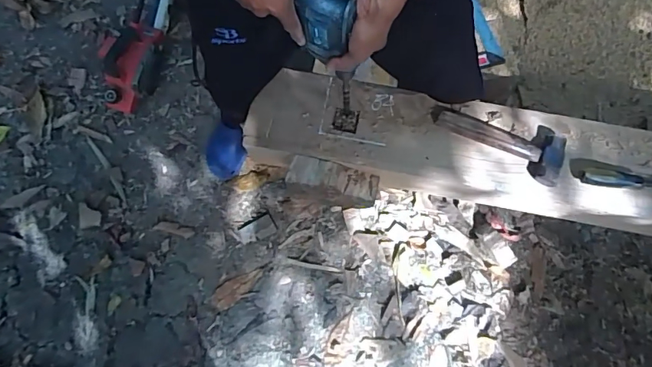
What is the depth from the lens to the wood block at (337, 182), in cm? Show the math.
Edge pixels: (285, 174), (379, 193)
Physical size across the view ~ 18.6 cm
Apparent size = sqrt((379 - 285)**2 + (193 - 174)**2) = 96 px
Focal length ~ 450 px
Distance from the camera = focal length * physical size / apparent size = 450 * 18.6 / 96 = 87.2 cm
